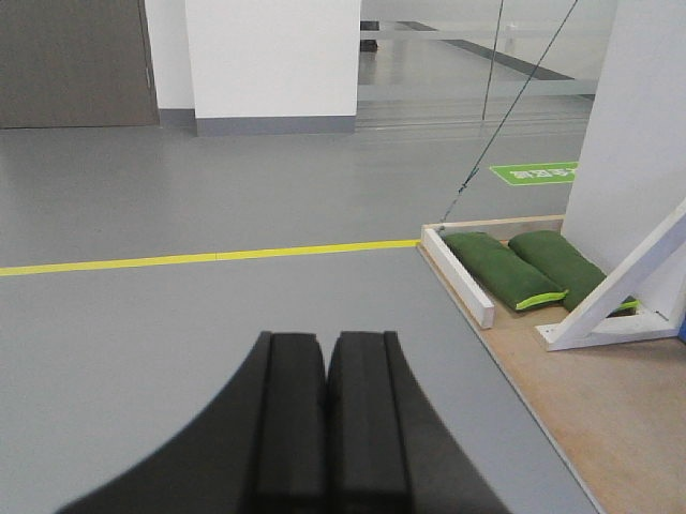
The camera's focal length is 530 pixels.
Which is closer to the camera if you compare the surface at column 341, row 456 and the surface at column 68, row 218? Reply in plain English.
Answer:
Of the surface at column 341, row 456 and the surface at column 68, row 218, the one in front from the camera's view is the surface at column 341, row 456.
Give me the range from the camera to the surface at column 62, row 330. Reply in plain English.
Answer:
The surface at column 62, row 330 has a depth from the camera of 1.51 m.
So how far is the surface at column 68, row 218 from the surface at column 383, row 241? Reply in plain English.
Answer:
The distance from the surface at column 68, row 218 to the surface at column 383, row 241 is 1.25 m.
Tell me the distance from the viewpoint to the surface at column 120, row 246. Reply in plain English.
Answer:
The z-distance from the camera to the surface at column 120, row 246 is 1.93 m.
Tell me how far into the scene the surface at column 65, row 384 sits, measured from the camera. Reply in plain English.
Answer:
From where the picture was taken, the surface at column 65, row 384 is about 1.32 m away.
Distance, the surface at column 341, row 456 to the surface at column 65, row 384? Reply in plain English.
Answer:
The real-world distance between the surface at column 341, row 456 and the surface at column 65, row 384 is approximately 1.43 m.
Which is closer to where the photo was taken from, the surface at column 662, row 376 or the surface at column 383, row 241? Reply in plain English.
Answer:
Depth-wise, of the surface at column 662, row 376 and the surface at column 383, row 241, the nearer is the surface at column 662, row 376.
